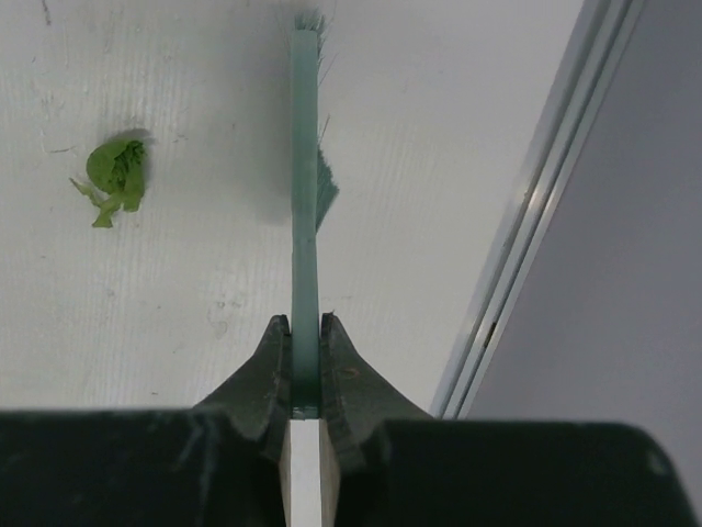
viewer distance to the spot at <369, 143>: 11.7 inches
larger camera distance the spot at <158, 53> or the spot at <550, 180>: the spot at <550, 180>
measured depth of the spot at <368, 190>: 12.2 inches
the spot at <455, 42> ↔ the spot at <338, 378> distance: 10.0 inches
